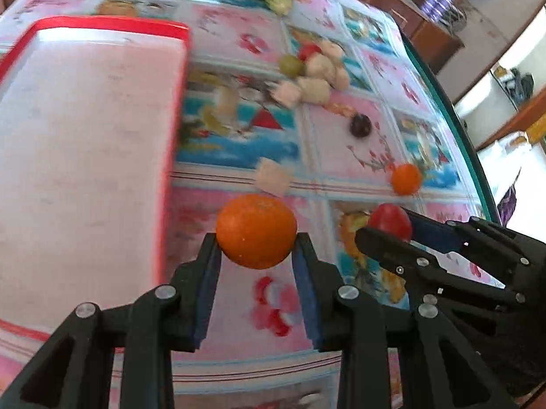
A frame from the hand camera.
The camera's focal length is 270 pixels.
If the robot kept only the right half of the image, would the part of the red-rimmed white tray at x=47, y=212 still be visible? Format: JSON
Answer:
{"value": "no"}
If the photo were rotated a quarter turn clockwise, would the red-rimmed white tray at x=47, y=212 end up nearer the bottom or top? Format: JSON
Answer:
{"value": "top"}
